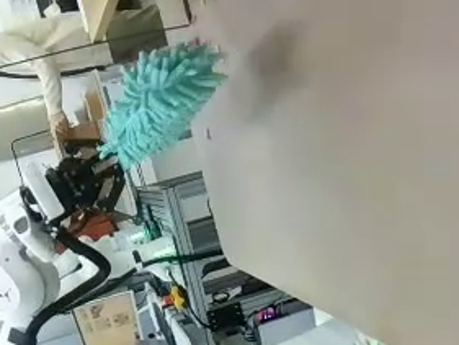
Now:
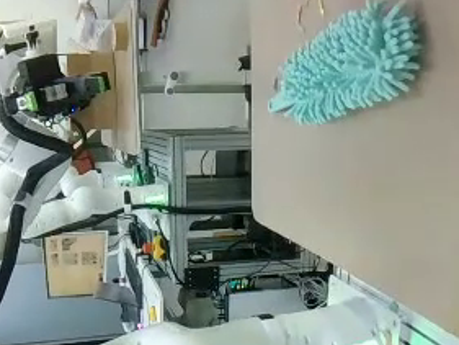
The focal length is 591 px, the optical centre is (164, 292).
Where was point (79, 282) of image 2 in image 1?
[117, 343]
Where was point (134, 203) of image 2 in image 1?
[145, 260]
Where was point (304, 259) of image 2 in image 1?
hidden
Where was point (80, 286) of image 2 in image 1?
out of view
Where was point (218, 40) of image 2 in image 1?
hidden
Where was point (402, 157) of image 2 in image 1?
[309, 185]
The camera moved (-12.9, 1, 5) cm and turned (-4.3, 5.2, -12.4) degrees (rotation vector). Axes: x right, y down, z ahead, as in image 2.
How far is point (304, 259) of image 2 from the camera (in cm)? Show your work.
In image 1: hidden, so can't triangulate
Estimated depth ≈ 252.5 cm
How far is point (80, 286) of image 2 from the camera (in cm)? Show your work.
In image 1: out of view, so can't triangulate
Estimated depth ≈ 353.5 cm
